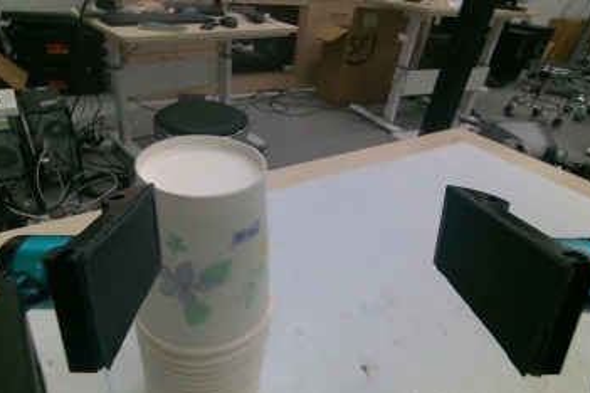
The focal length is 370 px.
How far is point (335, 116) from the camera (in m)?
2.525
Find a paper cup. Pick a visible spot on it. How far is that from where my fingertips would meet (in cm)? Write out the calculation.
Where the fingertips would meet: pixel (296, 225), depth ≈ 11.4 cm
Paper cup: pixel (207, 301), depth ≈ 15.3 cm
Ahead = object depth - fingertip depth = 15.3 - 11.4 = 3.9 cm
Right of the fingertips ≈ -3.4 cm
Down from the fingertips ≈ 3.5 cm
Distance = sqrt(ahead^2 + right^2 + down^2) = sqrt(3.9^2 + (-3.4)^2 + 3.5^2) = 6.2 cm
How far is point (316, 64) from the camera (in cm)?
291.9
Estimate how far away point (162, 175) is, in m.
0.144
